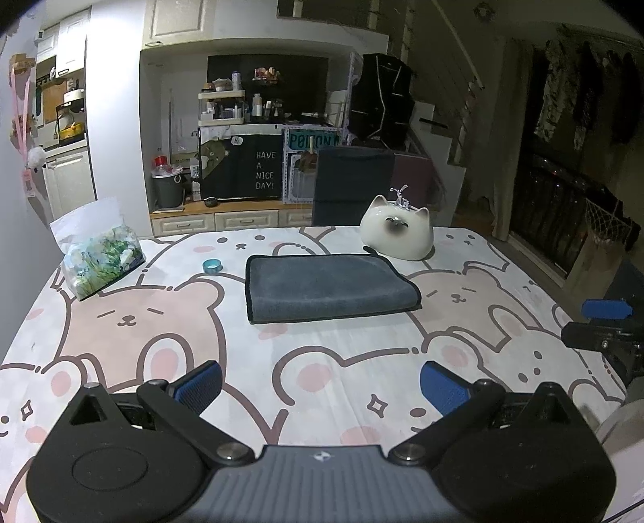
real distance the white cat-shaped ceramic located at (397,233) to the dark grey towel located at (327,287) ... 0.221 m.
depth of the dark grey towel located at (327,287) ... 0.536 m.
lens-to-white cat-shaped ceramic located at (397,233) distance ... 0.637 m.
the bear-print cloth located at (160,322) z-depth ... 0.439 m.
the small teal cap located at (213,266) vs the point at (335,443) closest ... The point at (335,443).
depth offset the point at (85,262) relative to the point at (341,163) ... -0.817 m.
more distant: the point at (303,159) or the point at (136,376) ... The point at (303,159).
